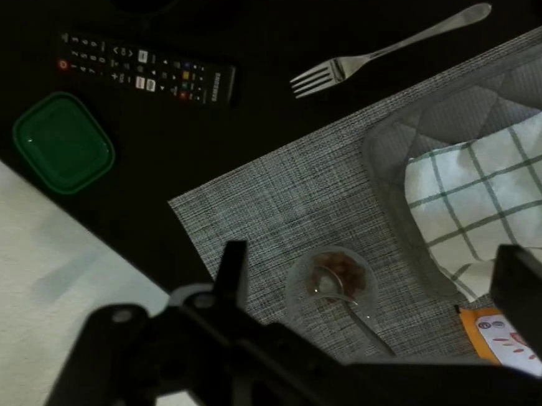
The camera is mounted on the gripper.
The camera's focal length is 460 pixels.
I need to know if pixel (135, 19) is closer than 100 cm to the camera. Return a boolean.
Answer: True
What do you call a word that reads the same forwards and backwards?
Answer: A palindrome
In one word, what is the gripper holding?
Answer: Nothing
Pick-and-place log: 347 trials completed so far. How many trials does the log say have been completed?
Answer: 347 trials
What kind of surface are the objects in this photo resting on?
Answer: They rest on a dark tabletop partly covered by a grey woven mat.
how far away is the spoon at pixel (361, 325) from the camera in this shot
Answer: 50.3 cm.
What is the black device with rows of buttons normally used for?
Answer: It is used to control a television or similar device from a distance.
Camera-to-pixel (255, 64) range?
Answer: 42.9 cm.
